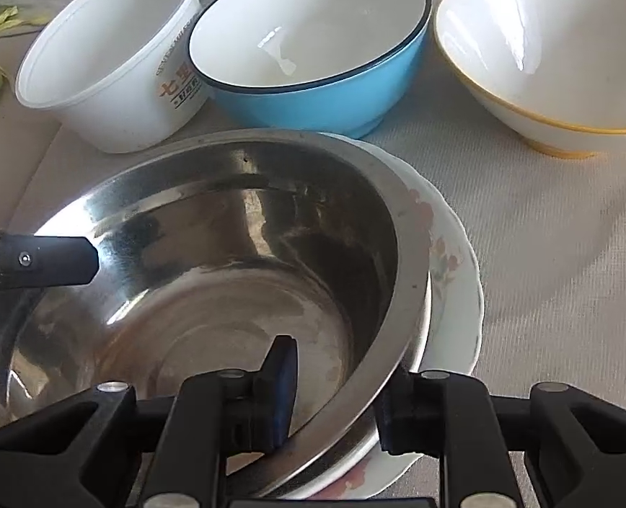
Give me the range from the camera to point (611, 284). Use inches. Leave out the unit. 9.1
Which of these is closer to the viewer: point (60, 139) or point (510, 181)? point (510, 181)
5 inches — is point (479, 187) closer than that to the camera? No.
